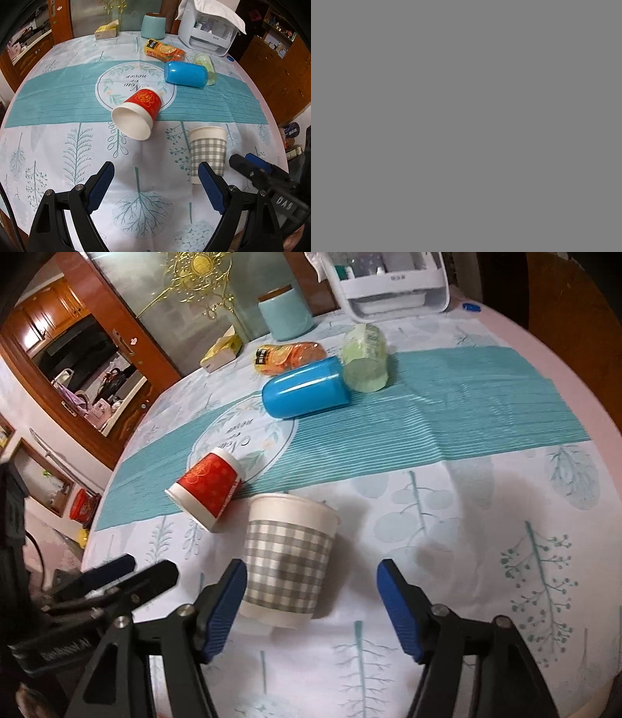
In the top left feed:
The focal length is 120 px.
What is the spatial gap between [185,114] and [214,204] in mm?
208

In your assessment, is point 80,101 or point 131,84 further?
point 131,84

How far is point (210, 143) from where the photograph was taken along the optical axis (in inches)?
6.27

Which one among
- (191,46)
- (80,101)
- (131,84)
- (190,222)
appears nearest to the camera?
(190,222)

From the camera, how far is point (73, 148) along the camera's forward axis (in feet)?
0.60

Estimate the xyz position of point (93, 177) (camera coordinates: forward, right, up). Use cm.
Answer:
(8.5, -5.1, -3.8)

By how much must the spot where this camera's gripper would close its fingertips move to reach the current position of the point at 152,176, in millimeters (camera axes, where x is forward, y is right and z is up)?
(57, -3, -39)

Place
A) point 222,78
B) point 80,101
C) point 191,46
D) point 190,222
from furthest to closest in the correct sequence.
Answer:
point 191,46 → point 222,78 → point 80,101 → point 190,222

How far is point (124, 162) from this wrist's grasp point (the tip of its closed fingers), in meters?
0.08

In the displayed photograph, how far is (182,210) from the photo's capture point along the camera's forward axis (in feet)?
0.55

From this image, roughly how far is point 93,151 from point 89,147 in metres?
0.01

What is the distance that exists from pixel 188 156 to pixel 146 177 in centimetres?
8.7

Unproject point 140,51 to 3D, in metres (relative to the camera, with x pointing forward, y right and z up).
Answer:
(0.357, -0.052, 0.286)

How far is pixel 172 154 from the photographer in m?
0.21

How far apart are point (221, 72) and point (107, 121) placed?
0.46 meters

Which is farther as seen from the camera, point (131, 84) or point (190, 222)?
point (131, 84)

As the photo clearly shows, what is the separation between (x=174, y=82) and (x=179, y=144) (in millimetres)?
158

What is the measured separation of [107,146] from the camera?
198 millimetres

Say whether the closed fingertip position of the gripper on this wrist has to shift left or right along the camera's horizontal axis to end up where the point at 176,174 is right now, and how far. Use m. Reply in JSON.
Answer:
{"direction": "right", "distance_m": 0.038}

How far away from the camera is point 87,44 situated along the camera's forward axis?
1.197ft

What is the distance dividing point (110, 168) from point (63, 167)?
13.8 cm

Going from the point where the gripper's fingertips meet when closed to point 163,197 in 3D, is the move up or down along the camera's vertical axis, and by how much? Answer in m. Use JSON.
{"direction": "down", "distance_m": 0.072}

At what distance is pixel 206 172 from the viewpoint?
0.09m

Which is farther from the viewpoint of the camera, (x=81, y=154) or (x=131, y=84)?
(x=131, y=84)

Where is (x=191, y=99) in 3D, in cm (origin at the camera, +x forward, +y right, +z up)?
(27.9, 9.1, 7.9)

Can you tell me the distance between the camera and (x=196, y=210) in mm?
168

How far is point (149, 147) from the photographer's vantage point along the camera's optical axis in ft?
0.69
